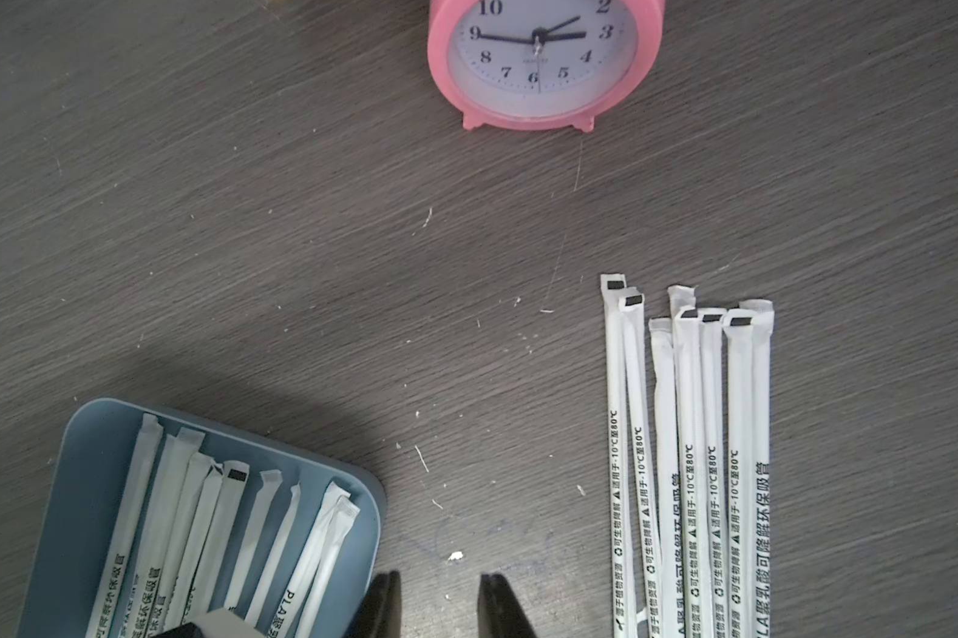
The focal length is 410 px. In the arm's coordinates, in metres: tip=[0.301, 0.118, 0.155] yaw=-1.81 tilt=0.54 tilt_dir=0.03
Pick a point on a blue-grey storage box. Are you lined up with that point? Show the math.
Blue-grey storage box: at (105, 422)
Where the gripper would land: (492, 467)
Error right in the picture ≈ -0.218 m
Error up in the picture ≈ 0.022 m
Picture right, in the arm's axes = (cos(yaw), sin(yaw)) = (cos(-1.81), sin(-1.81)) = (-0.237, -0.972)
Picture up, in the arm's axes = (-sin(yaw), cos(yaw)) = (0.972, -0.237)
Move = error right × picture right + error up × picture up = -0.218 × (-0.237, -0.972) + 0.022 × (0.972, -0.237) = (0.073, 0.207) m
New position = tip + move = (0.301, 0.118) + (0.073, 0.207) = (0.374, 0.325) m
Length of the move = √(0.073² + 0.207²) = 0.219 m
Lined up (within 0.02 m)? 0.219 ≥ 0.02, so no
